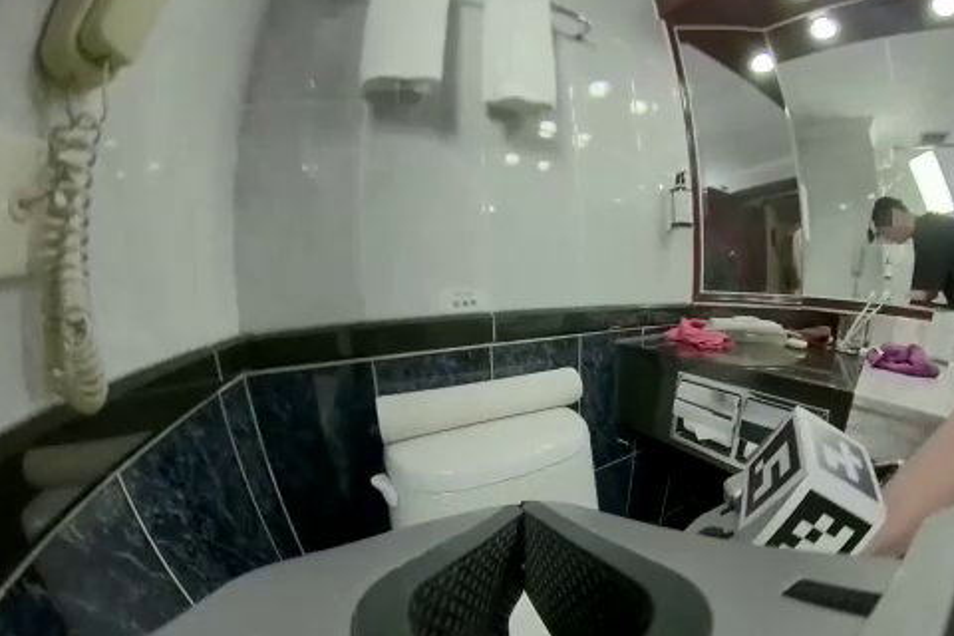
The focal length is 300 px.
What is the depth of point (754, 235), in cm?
80.8
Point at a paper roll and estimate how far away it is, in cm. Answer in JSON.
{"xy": [408, 416], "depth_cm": 48.8}
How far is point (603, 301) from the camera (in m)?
0.725
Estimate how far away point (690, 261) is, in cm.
87.1
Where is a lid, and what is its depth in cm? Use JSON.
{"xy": [481, 454], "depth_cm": 45.1}
